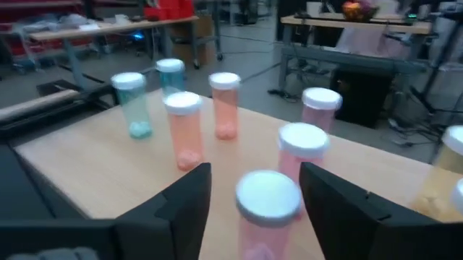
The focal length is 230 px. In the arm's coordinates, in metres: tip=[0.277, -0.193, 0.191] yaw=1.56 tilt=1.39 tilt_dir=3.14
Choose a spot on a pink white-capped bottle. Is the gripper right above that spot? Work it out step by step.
Pink white-capped bottle: at (269, 211)
Where the gripper would land: (252, 246)
Error right in the picture ≈ 0.004 m
Error up in the picture ≈ -0.021 m, after correcting for the viewing angle (in raw pixels, the point is above the landing spot)
Picture right, in the arm's axes = (cos(yaw), sin(yaw)) = (cos(1.56), sin(1.56)) = (0.011, 1.000)
Picture up, in the arm's axes = (-sin(yaw), cos(yaw)) = (-1.000, 0.011)
Move = error right × picture right + error up × picture up = 0.004 × (0.011, 1.000) + (-0.021) × (-1.000, 0.011) = (0.021, 0.004) m
Goal = tip + move = (0.277, -0.193) + (0.021, 0.004) = (0.298, -0.189) m
Length of the move = √(0.021² + 0.004²) = 0.021 m
Lined up (within 0.02 m)? 0.021 ≥ 0.02, so no
